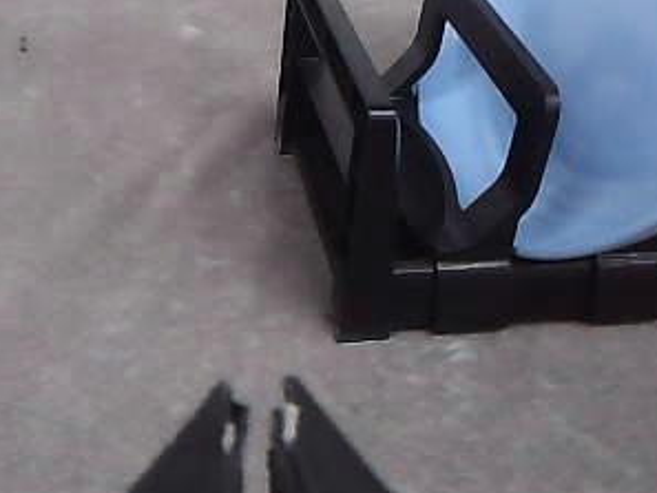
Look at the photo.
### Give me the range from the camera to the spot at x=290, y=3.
0.362 meters.

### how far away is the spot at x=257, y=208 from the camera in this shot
0.358 meters.

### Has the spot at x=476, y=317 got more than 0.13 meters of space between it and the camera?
Yes.

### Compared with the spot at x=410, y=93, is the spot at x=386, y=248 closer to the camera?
Yes.

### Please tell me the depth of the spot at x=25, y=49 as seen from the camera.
0.443 meters.

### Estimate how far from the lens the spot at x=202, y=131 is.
0.398 meters.

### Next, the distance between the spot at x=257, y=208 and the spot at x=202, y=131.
0.057 meters.

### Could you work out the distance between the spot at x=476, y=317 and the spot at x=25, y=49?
0.249 meters.

